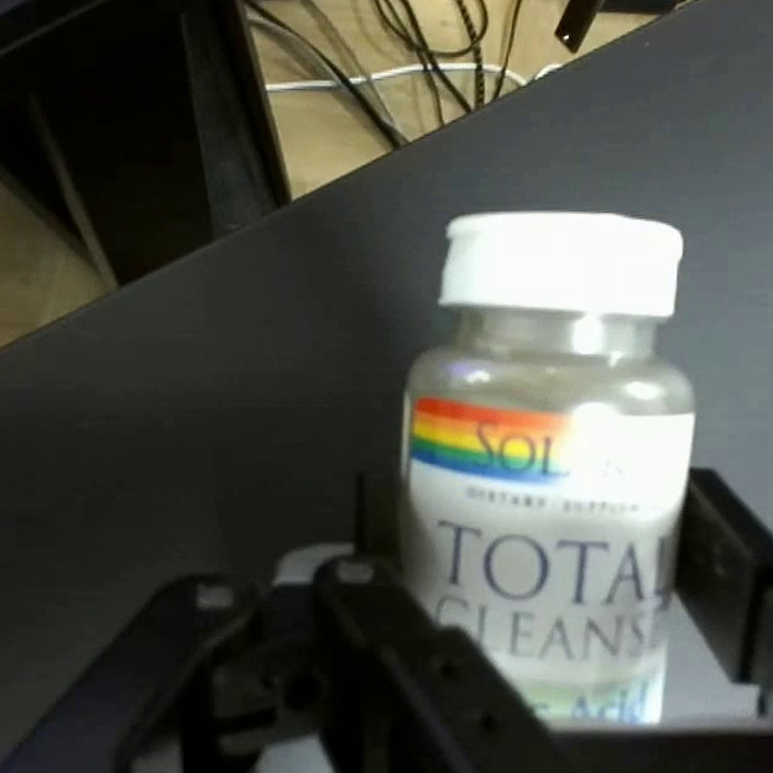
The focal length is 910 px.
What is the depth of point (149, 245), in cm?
63.4
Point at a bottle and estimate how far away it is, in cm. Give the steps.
Location: (558, 520)
Edges: (401, 459), (688, 473)
Size in pixels = √((688 - 401)² + (473 - 459)²) = 287 px
Real size ≈ 4.7 cm
Distance = focal length × real size / size in pixels = 910 × 4.7 / 287 = 14.9 cm
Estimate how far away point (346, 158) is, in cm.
115.0
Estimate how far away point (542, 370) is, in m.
0.140
